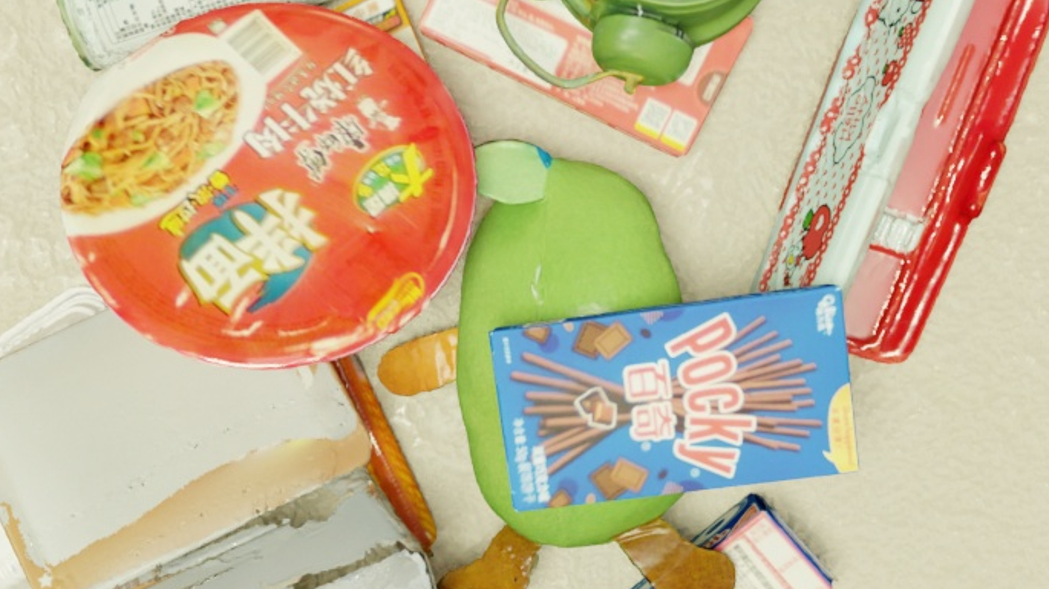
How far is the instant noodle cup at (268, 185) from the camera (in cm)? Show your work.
Edges: (60, 183), (477, 183)
True span ≈ 20.0 cm
Span in the image = 477 − 60 = 417 px
Focal length ≈ 1410 px
Distance = focal length × true span / span in the image = 1410 × 20.0 / 417 = 67.6 cm
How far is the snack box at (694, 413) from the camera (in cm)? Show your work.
Edges: (500, 421), (849, 374)
True span ≈ 16.0 cm
Span in the image = √((849 − 500)² + (421 − 374)²) = 352 px
Distance = focal length × true span / span in the image = 1410 × 16.0 / 352 = 64.1 cm
